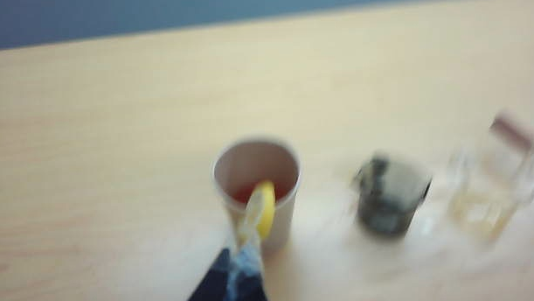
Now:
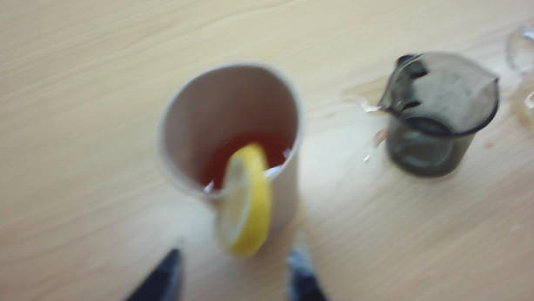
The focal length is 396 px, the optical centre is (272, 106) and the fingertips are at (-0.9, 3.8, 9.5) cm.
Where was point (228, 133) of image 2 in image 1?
[252, 178]
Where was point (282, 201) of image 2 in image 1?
[279, 227]
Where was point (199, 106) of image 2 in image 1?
[238, 159]
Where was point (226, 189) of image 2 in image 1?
[249, 207]
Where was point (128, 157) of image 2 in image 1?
[177, 184]
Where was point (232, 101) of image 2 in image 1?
[259, 160]
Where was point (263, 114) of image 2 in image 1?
[276, 171]
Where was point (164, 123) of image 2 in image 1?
[218, 163]
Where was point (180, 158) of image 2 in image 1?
[223, 185]
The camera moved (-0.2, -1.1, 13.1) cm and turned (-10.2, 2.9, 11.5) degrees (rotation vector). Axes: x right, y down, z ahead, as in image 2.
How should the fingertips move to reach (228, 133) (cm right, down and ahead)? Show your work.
Same point in image 1: (252, 178)
Lens distortion: small
Corrected for the turn = (252, 178) rotated by (10.2, -2.9, -11.5) degrees = (240, 112)
Parallax in y = 112 − 133 = -21 px
Pixels from centre = 112 − 106 = 6 px
Depth = (focal length × move down − pixels from centre × move ahead) ÷ parallax = (396 × (-1.1) − 6 × 13.1) ÷ (-21) = (-435.6 − 78.6) ÷ (-21) = -514.2 ÷ (-21) = 24.5 cm
Right of the camera = (x − centre x) × depth ÷ focal length = (228 − 272) × 24.5 ÷ 396 = -2.7 cm
Down from the camera = (y − centre y) × depth ÷ focal length = (133 − 106) × 24.5 ÷ 396 = 1.7 cm
From the fingertips = (right, down, depth) − fingertips = (-2.7, 1.7, 24.5) − (-0.9, 3.8, 9.5) = (-1.8, -2.1, 15.0) cm
Between the fingers? no
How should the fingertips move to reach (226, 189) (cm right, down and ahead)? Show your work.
Same point in image 1: (249, 207)
Lens distortion: small
Corrected for the turn = (249, 207) rotated by (10.2, -2.9, -11.5) degrees = (243, 140)
Parallax in y = 140 − 189 = -49 px
Pixels from centre = 140 − 106 = 34 px
Depth = (focal length × move down − pixels from centre × move ahead) ÷ parallax = (396 × (-1.1) − 34 × 13.1) ÷ (-49) = (-435.6 − 445.4) ÷ (-49) = -881 ÷ (-49) = 18.0 cm
Right of the camera = (x − centre x) × depth ÷ focal length = (226 − 272) × 18.0 ÷ 396 = -2.1 cm
Down from the camera = (y − centre y) × depth ÷ focal length = (189 − 106) × 18.0 ÷ 396 = 3.8 cm
From the fingertips = (right, down, depth) − fingertips = (-2.1, 3.8, 18.0) − (-0.9, 3.8, 9.5) = (-1.2, 0.0, 8.5) cm
Between the fingers? no
